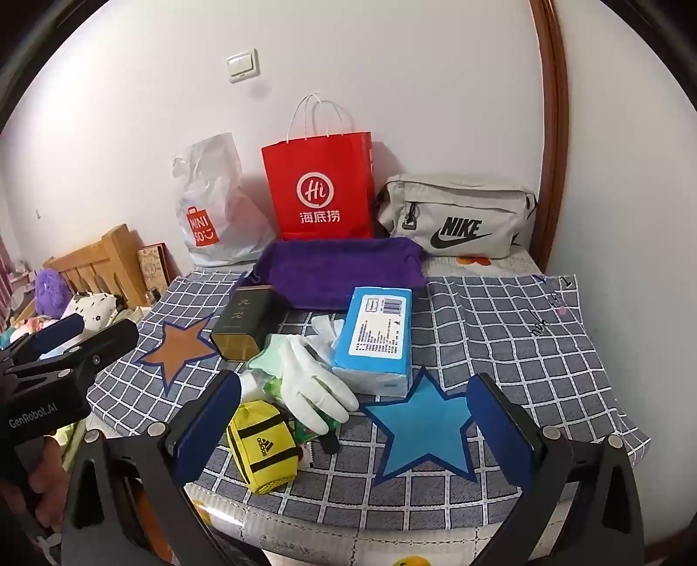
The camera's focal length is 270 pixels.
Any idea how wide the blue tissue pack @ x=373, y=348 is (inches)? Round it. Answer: ~4 inches.
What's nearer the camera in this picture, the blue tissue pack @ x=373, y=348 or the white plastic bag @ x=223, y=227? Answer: The blue tissue pack.
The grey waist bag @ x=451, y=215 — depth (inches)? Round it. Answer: ~21 inches.
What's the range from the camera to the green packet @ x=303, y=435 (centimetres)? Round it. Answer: ~28 centimetres.
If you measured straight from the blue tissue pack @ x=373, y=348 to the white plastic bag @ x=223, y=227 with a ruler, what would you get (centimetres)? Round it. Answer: ~45 centimetres.
